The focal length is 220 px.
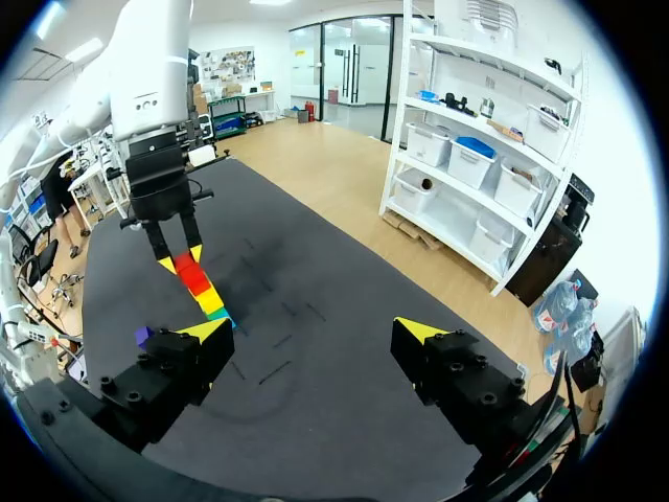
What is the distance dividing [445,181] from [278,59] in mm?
3789

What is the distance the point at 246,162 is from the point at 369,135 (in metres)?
2.02

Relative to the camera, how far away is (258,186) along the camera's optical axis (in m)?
0.65

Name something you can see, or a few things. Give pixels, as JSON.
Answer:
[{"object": "purple cube", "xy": [142, 335]}]

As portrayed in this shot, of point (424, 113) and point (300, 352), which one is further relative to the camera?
point (424, 113)

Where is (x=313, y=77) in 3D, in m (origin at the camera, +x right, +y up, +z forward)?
(-0.134, 2.981, 3.162)

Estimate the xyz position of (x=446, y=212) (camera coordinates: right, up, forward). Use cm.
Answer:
(98.0, 23.9, 150.9)

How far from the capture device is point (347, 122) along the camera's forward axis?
3367mm

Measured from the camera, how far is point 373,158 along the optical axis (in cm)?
255.5

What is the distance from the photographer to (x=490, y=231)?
108.5 cm

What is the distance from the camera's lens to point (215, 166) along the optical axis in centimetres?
76.6

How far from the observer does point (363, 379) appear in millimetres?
277

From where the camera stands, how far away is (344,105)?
3213 millimetres

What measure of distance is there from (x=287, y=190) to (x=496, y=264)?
1799mm

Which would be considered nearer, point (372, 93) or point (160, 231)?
point (160, 231)

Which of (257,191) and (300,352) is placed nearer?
(300,352)

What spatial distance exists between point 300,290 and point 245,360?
15.9 centimetres

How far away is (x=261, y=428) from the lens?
21.6 cm
